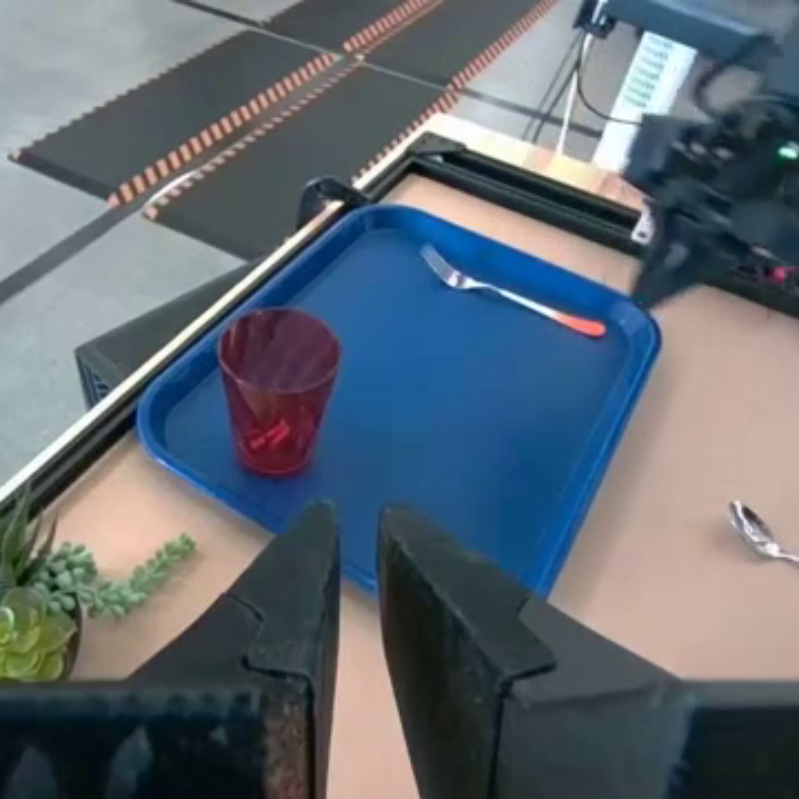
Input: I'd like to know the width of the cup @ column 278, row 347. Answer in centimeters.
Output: Somewhere near 7.7 cm.
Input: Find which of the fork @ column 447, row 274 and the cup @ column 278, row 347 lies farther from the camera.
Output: It's the fork.
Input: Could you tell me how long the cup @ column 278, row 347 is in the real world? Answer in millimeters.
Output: Around 134 mm, longest side.
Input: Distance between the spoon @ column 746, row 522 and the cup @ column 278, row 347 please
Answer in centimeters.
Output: About 41.0 cm apart.
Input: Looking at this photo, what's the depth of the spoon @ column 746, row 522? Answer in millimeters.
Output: Approximately 586 mm.
